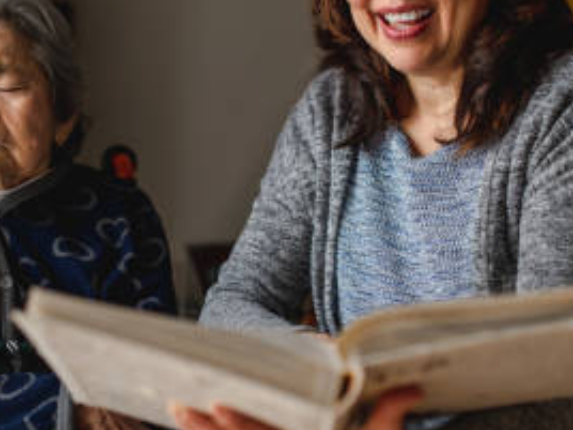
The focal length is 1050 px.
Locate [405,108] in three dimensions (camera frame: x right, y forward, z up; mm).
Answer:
(158, 1402, 143)

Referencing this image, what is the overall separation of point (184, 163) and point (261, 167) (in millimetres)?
239

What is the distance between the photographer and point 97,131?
10.5ft

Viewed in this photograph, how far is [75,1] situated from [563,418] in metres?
2.46

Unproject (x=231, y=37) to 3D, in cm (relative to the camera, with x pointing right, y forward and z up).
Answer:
(-17, 316, 54)

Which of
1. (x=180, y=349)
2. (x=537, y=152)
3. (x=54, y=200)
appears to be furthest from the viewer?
(x=54, y=200)

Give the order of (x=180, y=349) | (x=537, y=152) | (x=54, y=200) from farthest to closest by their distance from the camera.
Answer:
(x=54, y=200) > (x=537, y=152) > (x=180, y=349)

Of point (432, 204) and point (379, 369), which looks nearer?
point (379, 369)

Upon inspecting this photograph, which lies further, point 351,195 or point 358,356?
point 351,195

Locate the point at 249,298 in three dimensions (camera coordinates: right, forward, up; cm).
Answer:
(-5, 137, -11)

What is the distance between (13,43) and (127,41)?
1752 mm

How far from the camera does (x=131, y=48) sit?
3153 millimetres

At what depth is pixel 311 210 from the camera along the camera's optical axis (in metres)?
1.41

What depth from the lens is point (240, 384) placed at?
2.40ft

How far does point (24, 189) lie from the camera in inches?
57.2

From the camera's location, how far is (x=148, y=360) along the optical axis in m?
0.74

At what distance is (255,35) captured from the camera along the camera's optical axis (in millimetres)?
3167

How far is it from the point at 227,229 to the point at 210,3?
0.70 meters

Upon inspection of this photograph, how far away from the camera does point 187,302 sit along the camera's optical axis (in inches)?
128

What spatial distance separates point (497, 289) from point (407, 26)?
328mm

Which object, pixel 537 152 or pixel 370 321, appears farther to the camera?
pixel 537 152

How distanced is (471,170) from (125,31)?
2078 mm

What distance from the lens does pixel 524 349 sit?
784 mm
